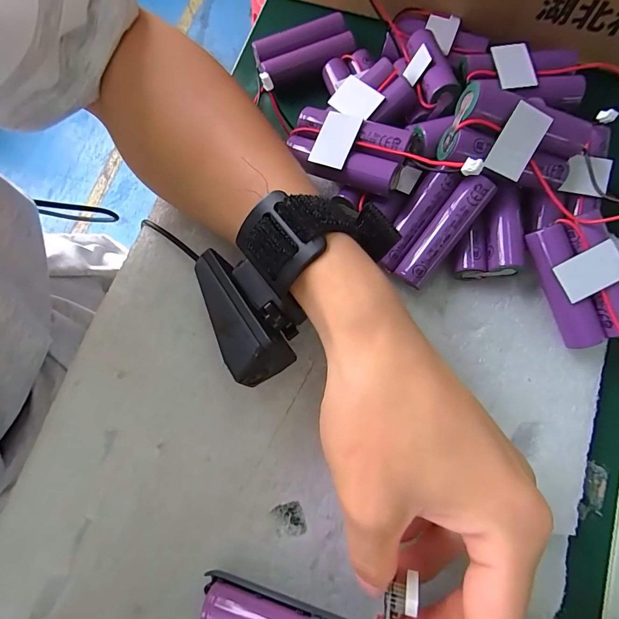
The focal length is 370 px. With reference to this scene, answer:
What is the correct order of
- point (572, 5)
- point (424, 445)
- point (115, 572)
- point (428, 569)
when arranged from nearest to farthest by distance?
point (424, 445) < point (428, 569) < point (115, 572) < point (572, 5)

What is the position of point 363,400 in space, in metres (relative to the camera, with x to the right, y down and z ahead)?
(0.018, 0.031, 0.125)

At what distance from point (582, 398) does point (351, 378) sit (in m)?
0.151

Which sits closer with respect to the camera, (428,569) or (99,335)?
(428,569)

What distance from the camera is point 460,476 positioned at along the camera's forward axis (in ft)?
0.380

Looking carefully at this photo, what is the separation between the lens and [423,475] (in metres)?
0.118

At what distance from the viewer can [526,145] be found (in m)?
0.177

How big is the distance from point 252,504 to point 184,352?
9.0 cm

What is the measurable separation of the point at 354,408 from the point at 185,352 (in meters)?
0.122

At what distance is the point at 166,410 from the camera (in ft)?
0.675

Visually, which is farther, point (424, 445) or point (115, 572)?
point (115, 572)

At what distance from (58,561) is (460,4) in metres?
0.418

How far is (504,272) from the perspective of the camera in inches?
7.88

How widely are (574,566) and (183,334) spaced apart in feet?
0.774

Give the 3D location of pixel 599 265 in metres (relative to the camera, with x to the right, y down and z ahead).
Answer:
(0.143, -0.022, 0.183)

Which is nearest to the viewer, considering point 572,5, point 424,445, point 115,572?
point 424,445

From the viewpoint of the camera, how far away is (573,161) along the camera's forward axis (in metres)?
0.202

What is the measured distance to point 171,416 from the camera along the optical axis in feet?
0.672

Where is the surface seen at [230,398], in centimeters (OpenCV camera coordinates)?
(-4.4, 4.9, 20.5)

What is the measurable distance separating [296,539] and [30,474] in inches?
5.78

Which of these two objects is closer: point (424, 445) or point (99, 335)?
point (424, 445)

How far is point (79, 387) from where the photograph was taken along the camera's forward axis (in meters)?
0.211

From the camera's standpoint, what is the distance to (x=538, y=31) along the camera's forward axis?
0.243 m
